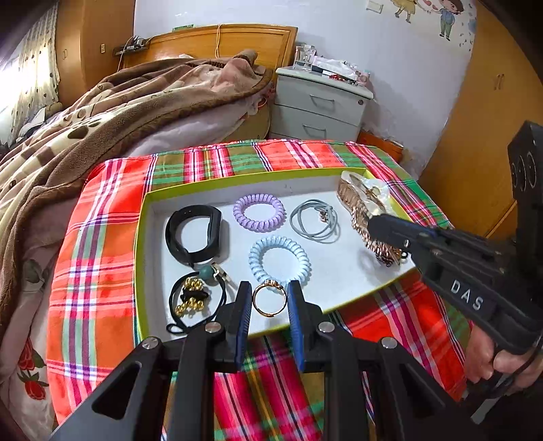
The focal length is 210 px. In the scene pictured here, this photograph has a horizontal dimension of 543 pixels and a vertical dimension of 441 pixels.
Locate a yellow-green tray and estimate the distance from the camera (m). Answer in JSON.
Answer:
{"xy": [146, 210], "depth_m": 0.178}

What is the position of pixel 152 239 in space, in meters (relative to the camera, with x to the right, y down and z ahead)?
(-0.110, 0.006, 0.177)

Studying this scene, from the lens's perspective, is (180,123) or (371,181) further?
(180,123)

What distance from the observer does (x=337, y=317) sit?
0.161 metres

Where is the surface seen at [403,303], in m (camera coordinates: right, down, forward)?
(0.138, 0.072, 0.172)

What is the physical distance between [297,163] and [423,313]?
0.256 meters

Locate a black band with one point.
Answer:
[193,234]

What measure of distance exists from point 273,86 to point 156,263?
925 mm

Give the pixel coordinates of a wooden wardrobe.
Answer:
(492, 119)

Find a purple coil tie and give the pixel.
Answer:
(259,212)

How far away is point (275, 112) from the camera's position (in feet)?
2.612

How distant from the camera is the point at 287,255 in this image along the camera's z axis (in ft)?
0.631

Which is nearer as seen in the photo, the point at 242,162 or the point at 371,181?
the point at 371,181

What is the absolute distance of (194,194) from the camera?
0.670ft

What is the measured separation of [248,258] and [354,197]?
0.139 meters

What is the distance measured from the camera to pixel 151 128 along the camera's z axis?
1.207ft

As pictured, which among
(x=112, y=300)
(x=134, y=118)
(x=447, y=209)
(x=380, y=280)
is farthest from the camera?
(x=447, y=209)

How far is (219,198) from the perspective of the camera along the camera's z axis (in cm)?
21.7

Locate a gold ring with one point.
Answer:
(269, 300)

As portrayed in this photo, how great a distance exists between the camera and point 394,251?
0.574 ft

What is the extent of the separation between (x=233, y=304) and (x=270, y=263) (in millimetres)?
91

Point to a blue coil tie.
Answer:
[279,260]

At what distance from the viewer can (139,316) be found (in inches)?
4.38
